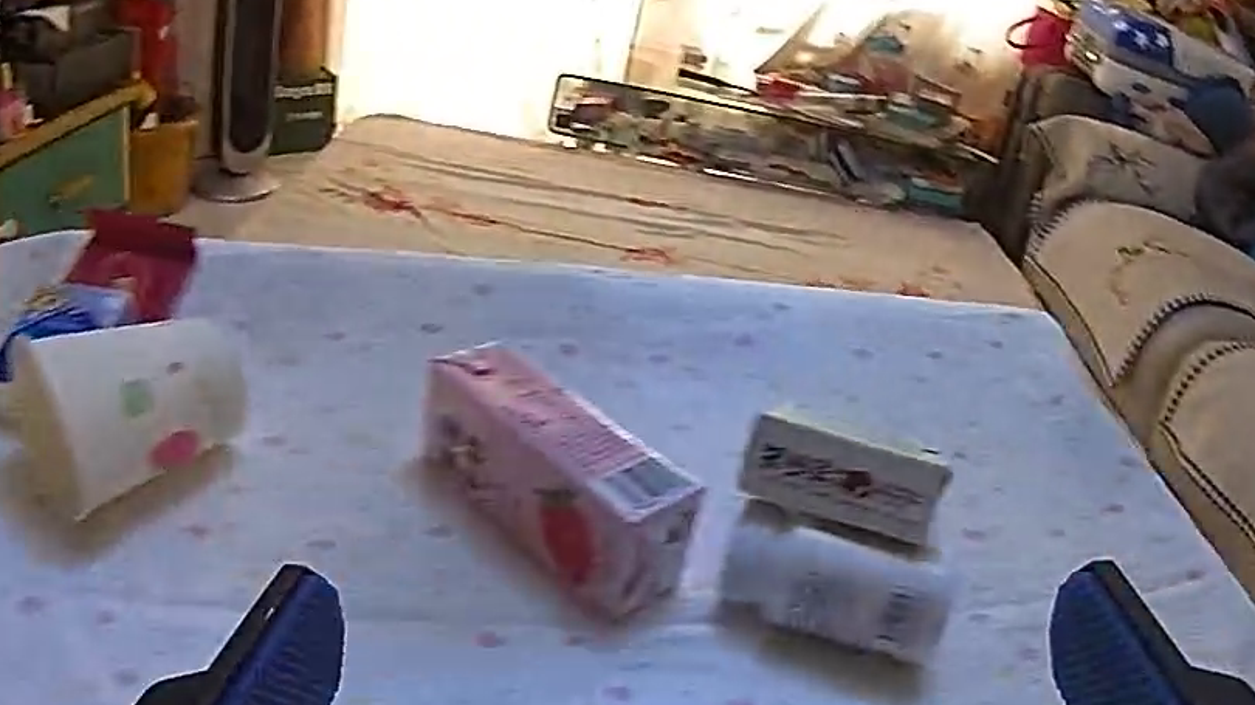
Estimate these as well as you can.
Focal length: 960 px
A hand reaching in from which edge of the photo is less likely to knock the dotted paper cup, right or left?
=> right
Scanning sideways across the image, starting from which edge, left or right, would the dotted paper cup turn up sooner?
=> left
